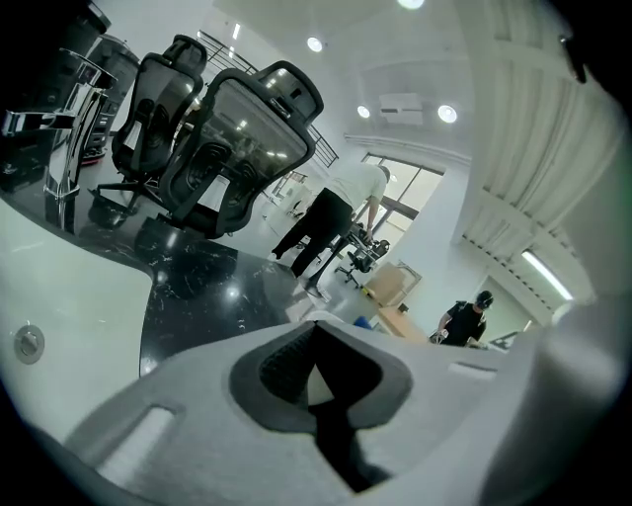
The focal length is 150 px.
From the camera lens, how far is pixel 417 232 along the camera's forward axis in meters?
3.406

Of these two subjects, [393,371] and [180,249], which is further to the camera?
[180,249]

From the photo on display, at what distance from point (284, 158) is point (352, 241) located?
3.534ft

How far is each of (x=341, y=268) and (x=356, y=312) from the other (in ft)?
4.696

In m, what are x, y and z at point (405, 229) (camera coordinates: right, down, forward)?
(2.573, -0.596, 3.889)

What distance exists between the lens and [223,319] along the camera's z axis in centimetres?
15.1

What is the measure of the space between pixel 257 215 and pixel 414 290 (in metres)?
3.889

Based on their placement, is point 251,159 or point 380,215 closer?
point 251,159

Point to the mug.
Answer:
(319, 386)

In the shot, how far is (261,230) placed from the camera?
2349 mm

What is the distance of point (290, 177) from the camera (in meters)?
5.694

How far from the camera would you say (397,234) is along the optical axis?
3.982 metres

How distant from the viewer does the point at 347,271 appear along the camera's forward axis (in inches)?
138.61

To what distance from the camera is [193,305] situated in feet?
0.442

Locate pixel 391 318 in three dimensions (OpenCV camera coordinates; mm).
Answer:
(603, 544, 1052)

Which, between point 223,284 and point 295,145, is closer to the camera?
point 223,284

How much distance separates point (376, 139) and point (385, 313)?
5.708m

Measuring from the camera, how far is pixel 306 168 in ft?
18.398
